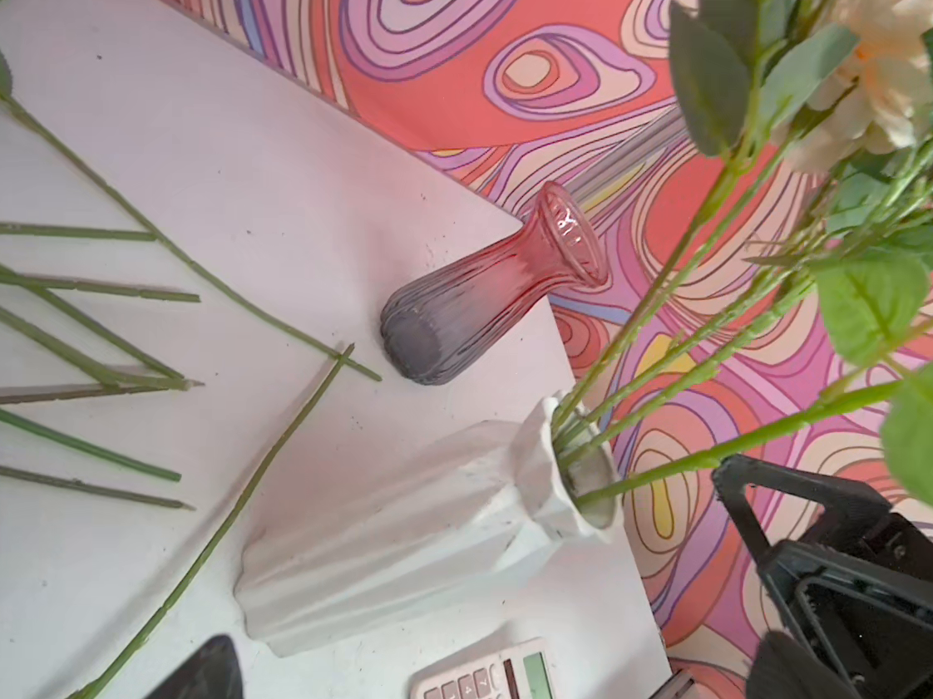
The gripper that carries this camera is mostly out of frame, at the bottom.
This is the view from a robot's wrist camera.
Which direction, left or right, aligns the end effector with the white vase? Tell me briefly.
Left, as far as I can tell.
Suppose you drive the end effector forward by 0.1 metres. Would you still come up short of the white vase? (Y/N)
Y.
